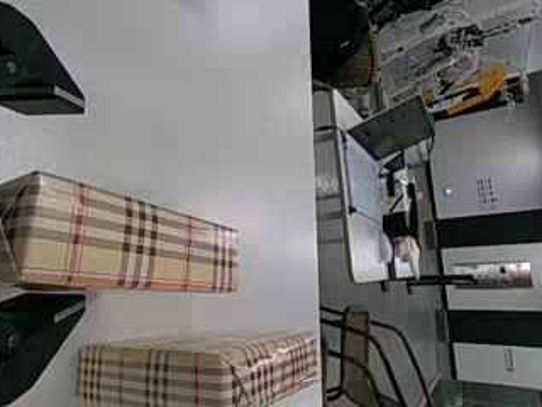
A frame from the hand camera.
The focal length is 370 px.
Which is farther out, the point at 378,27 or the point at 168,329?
The point at 378,27, by depth.
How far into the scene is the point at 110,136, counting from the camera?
About 246mm.
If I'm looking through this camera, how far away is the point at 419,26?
The point at 419,26 sits about 4625mm away.
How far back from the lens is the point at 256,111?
Somewhere near 443mm.
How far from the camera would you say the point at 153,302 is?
Somewhere near 260mm.
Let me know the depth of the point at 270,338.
215mm from the camera.
